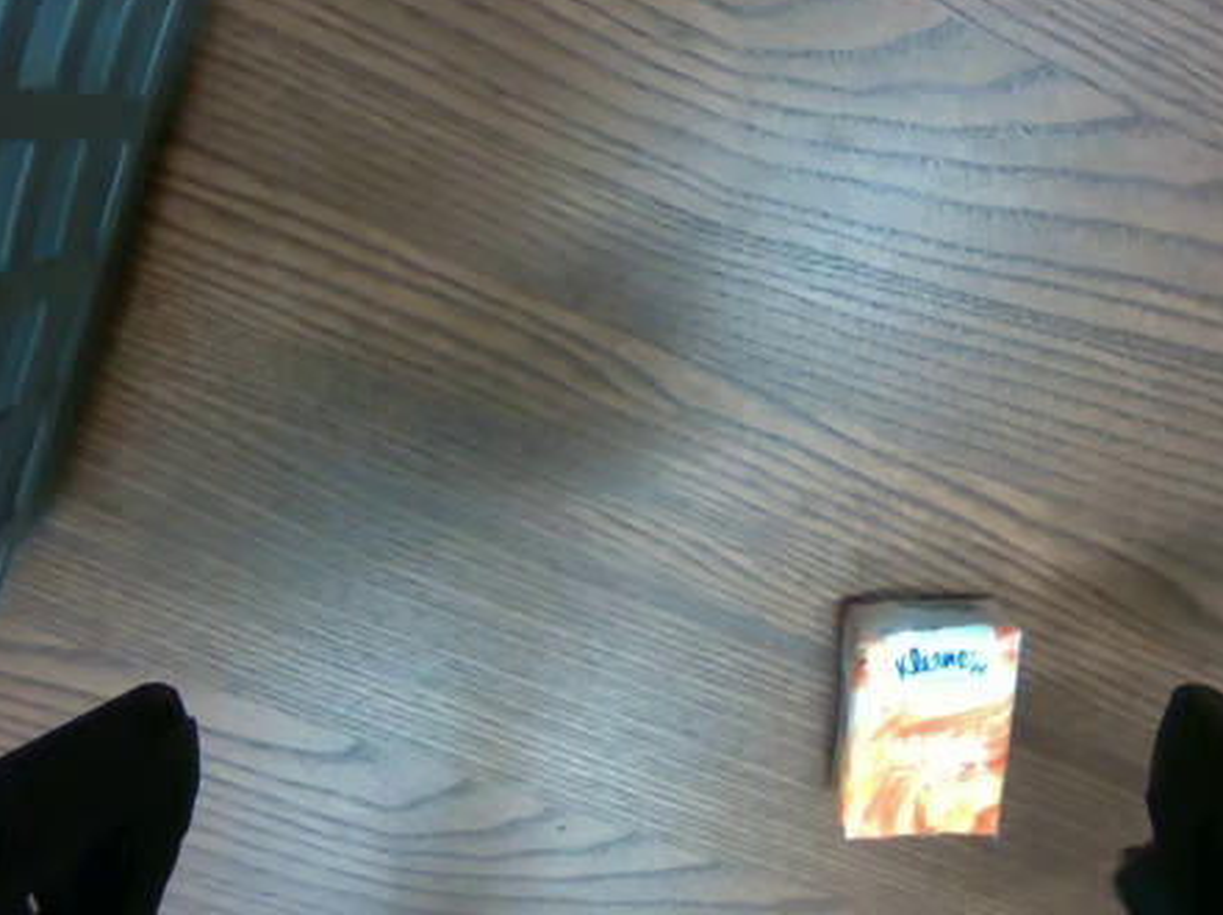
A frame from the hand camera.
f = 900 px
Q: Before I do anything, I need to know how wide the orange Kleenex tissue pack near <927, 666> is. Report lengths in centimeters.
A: Approx. 5.3 cm
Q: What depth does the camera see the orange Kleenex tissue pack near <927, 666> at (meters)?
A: Approx. 0.278 m
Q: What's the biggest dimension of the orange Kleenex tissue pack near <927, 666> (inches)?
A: Approx. 2.9 in
